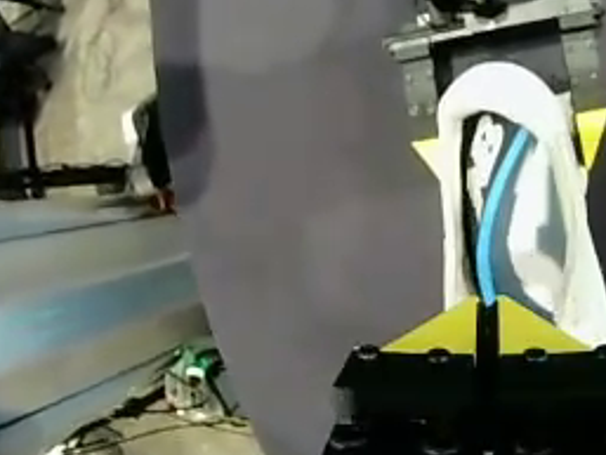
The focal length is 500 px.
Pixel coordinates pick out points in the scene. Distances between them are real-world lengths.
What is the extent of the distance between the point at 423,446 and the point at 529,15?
24.7 cm

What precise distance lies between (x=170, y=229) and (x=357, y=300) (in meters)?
0.578

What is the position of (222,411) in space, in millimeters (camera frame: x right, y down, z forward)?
(-225, 446, 1159)

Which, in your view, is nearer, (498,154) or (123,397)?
(498,154)

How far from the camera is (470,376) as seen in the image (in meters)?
0.086

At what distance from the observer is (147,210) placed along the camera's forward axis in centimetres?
91.7

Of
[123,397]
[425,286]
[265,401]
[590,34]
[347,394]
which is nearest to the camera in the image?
[347,394]

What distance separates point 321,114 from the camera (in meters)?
0.385

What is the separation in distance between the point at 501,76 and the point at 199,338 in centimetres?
82.9

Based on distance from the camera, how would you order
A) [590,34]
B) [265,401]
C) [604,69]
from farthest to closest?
[265,401] > [604,69] > [590,34]

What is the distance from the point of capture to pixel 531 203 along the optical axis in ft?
0.774

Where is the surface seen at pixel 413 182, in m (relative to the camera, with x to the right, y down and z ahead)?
(0.080, -0.033, 0.353)

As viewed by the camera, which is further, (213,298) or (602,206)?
(213,298)

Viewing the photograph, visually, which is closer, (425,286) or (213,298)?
(425,286)

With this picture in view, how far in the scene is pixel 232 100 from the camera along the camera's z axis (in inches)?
17.11

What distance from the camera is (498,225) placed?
237 mm

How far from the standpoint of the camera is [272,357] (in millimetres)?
462

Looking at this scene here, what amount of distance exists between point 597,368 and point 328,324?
34.6cm

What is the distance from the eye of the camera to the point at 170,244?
2.832ft

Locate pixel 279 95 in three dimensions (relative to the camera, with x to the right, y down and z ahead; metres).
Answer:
(-0.022, -0.107, 0.405)

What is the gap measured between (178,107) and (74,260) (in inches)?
14.30

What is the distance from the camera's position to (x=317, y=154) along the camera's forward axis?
1.292 feet

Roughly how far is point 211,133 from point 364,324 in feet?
0.708
